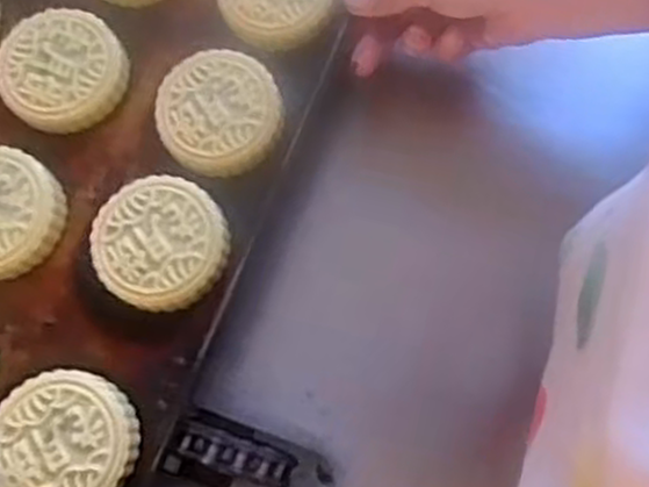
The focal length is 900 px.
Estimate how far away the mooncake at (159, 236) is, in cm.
49.8
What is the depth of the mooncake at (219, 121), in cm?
52.1
